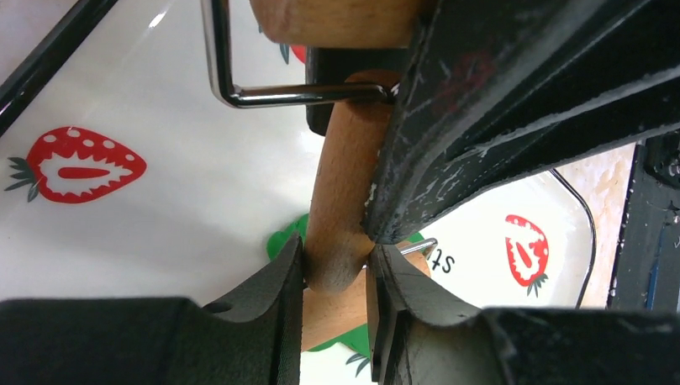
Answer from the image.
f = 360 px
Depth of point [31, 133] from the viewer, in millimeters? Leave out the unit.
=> 139
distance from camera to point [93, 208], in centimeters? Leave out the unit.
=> 14.8
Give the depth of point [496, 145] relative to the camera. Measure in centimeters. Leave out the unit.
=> 6.7
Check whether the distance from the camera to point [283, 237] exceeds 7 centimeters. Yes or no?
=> yes
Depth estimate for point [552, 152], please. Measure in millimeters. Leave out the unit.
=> 71
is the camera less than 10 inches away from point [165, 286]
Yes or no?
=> yes
